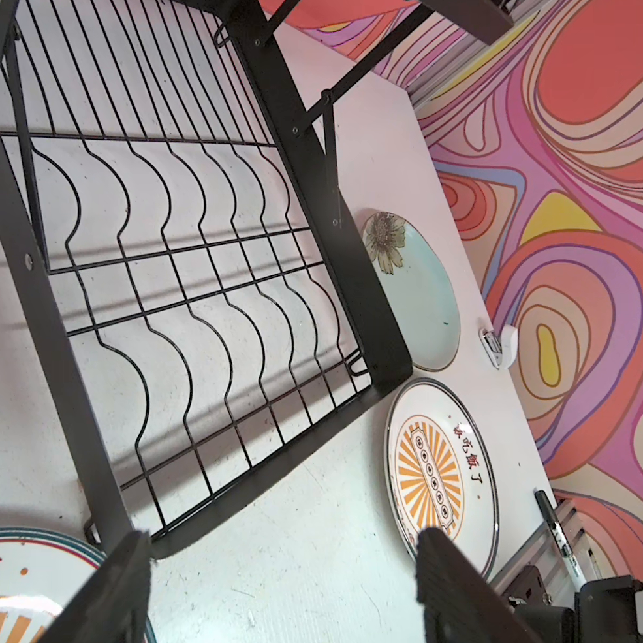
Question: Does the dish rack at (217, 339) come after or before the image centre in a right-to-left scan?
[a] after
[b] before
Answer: a

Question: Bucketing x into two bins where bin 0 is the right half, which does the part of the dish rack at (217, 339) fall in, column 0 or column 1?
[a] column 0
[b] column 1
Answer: b

